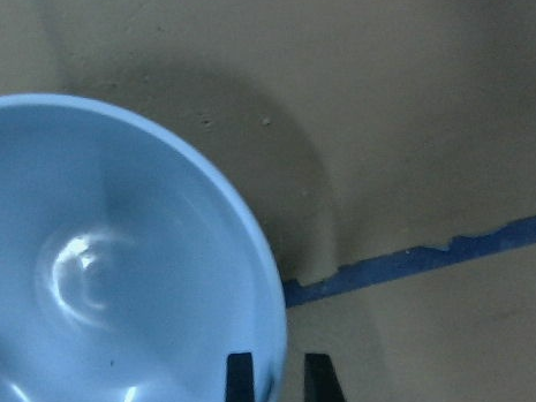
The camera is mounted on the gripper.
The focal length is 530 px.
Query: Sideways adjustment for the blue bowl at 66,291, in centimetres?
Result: 7.8 cm to the left, approximately.
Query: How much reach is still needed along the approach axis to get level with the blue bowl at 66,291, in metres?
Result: Approx. 0.040 m.
